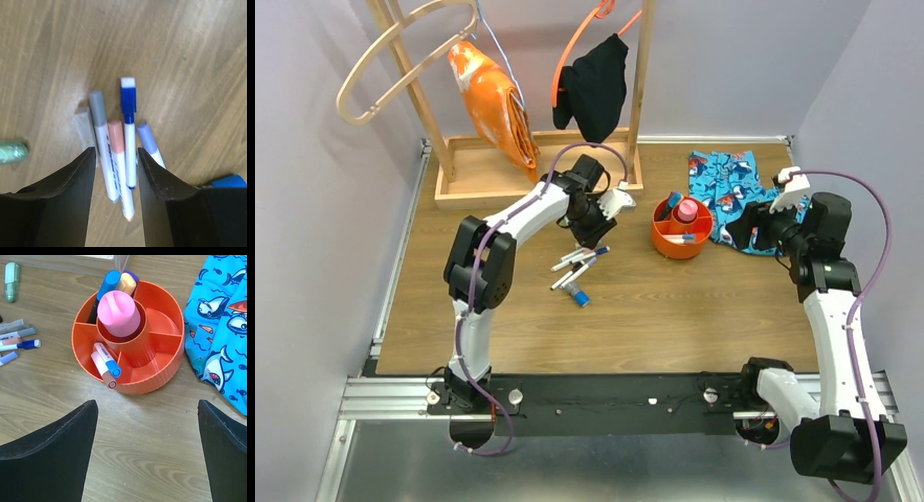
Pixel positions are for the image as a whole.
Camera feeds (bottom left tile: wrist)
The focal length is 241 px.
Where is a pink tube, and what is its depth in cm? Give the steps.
Pixel: (119, 312)
Edges: (104, 294), (133, 332)
Size in pixels = √((133 − 104)² + (332 − 294)²) = 48 px
Actual size ≈ 5.0 cm
Distance = focal length × actual size / size in pixels = 241 × 5.0 / 48 = 25.1 cm
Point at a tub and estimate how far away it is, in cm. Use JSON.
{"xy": [142, 386], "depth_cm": 31.2}
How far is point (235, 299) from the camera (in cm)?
37.6
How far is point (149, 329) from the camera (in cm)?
30.5
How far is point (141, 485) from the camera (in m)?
0.35
